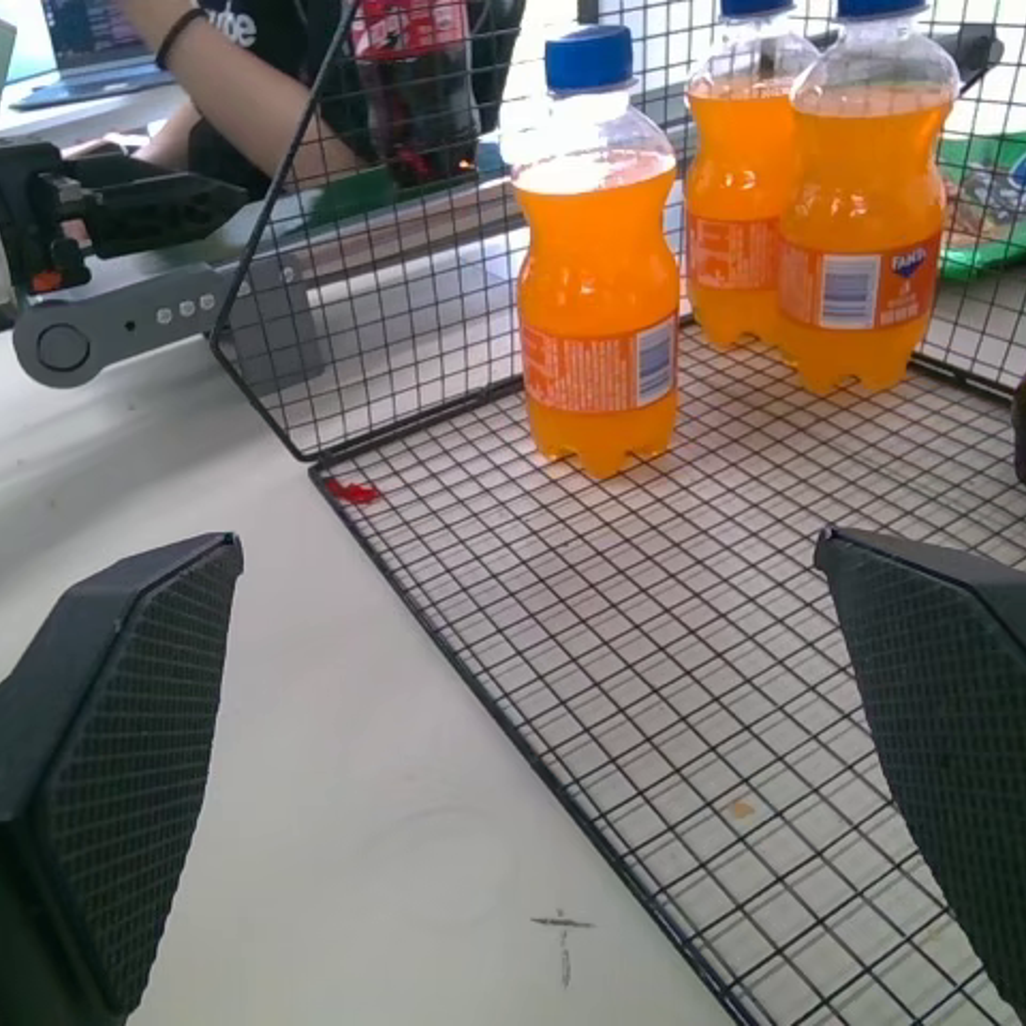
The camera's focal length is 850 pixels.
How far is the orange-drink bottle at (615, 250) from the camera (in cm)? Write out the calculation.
True size ≈ 5.0 cm
Opposite edges: (528, 257), (667, 246)
Size in pixels = sqrt((667 - 528)^2 + (257 - 246)^2) = 139 px
Distance from the camera = focal length * true size / size in pixels = 850 * 5.0 / 139 = 30.6 cm
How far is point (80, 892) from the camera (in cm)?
6.1
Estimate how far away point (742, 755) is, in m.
0.233
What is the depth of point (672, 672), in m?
0.260
